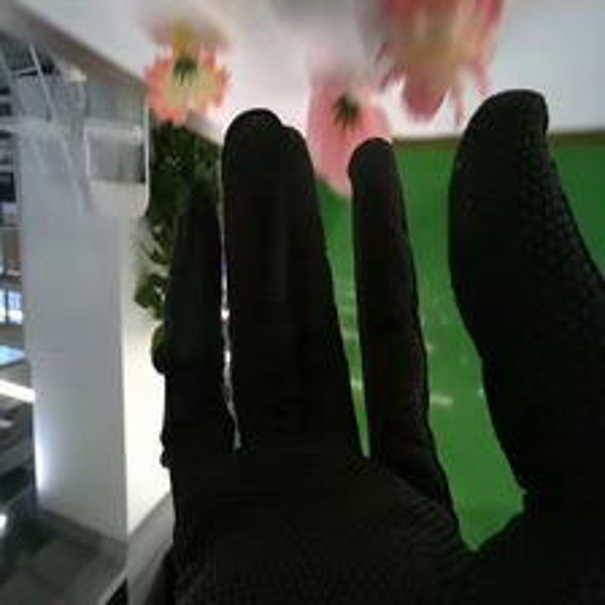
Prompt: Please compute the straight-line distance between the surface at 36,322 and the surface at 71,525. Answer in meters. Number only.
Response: 1.1

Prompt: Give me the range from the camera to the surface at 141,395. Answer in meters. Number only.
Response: 2.9

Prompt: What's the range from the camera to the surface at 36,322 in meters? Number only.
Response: 2.8

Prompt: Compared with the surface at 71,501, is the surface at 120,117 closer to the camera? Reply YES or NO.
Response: YES

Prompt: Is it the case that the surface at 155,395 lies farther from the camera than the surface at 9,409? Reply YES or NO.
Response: NO

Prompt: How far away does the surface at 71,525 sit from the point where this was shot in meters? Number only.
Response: 2.9

